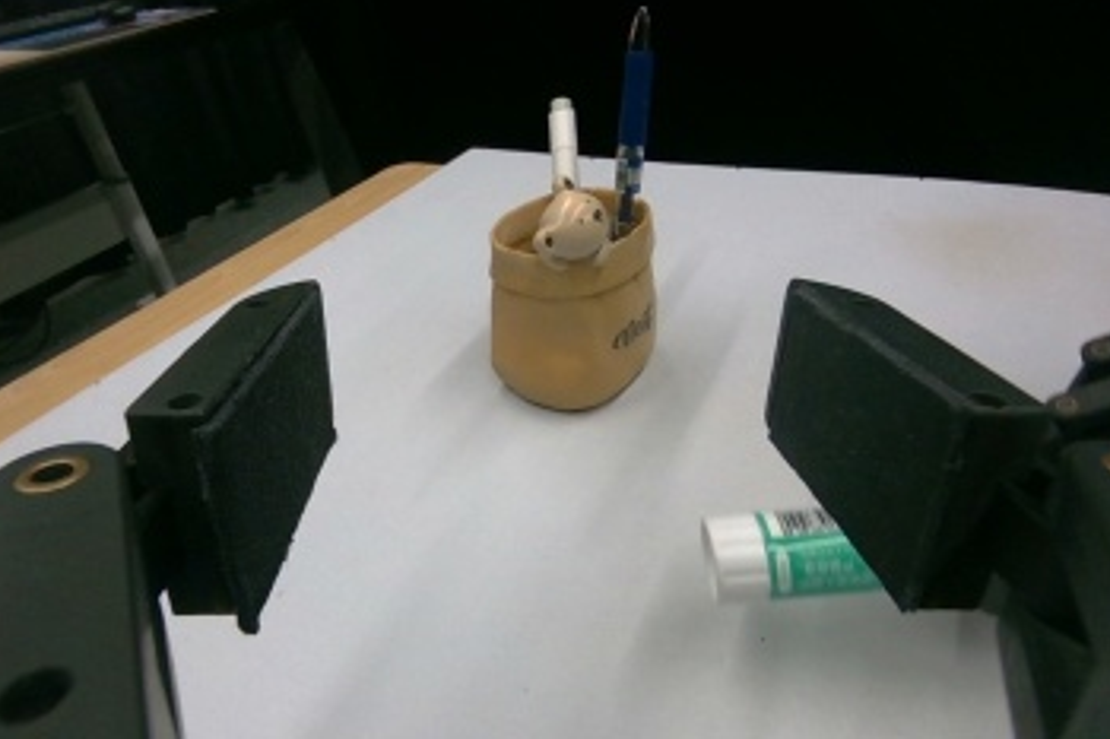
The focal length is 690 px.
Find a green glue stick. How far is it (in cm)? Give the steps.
Position in the image: (781, 556)
Endpoints: (787, 512), (793, 595)
Span in pixels = √((793 − 787)² + (595 − 512)²) = 83 px
True span ≈ 2.2 cm
Distance = focal length × true span / span in pixels = 690 × 2.2 / 83 = 18.3 cm
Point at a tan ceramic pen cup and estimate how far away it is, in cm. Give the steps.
Position in the image: (572, 318)
Endpoints: (493, 304), (654, 304)
Span in pixels = 654 − 493 = 161 px
True span ≈ 7.4 cm
Distance = focal length × true span / span in pixels = 690 × 7.4 / 161 = 31.7 cm
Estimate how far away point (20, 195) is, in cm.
188.1
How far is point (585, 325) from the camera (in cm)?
29.4
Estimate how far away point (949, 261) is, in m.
0.387
